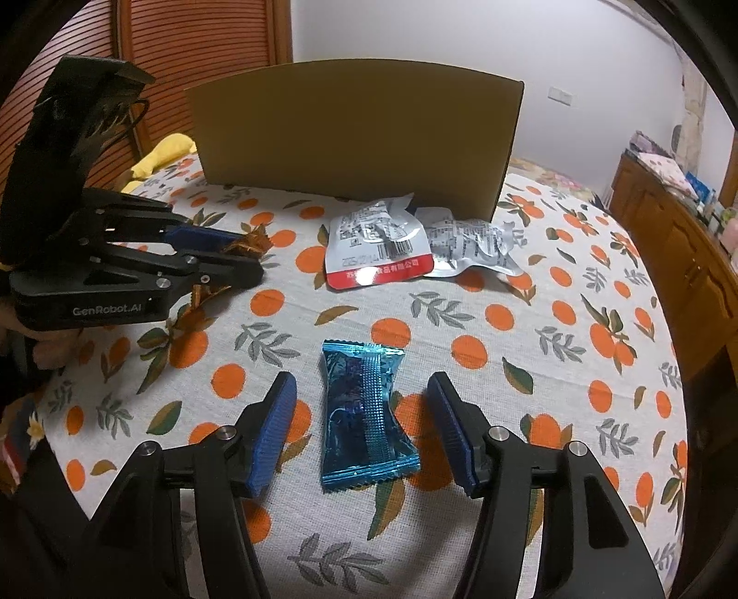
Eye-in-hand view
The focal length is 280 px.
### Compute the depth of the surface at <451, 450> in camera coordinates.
8.1 centimeters.

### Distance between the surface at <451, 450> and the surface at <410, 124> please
18.9 centimeters.

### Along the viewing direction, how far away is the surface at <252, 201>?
24.0 centimeters.

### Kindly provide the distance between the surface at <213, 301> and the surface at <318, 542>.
14.3 centimeters.

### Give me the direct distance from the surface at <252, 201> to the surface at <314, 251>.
10.6 centimeters.

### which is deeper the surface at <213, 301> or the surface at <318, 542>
The surface at <213, 301>.

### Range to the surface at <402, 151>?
18.2 centimeters.

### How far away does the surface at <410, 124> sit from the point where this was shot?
16.3 centimeters.

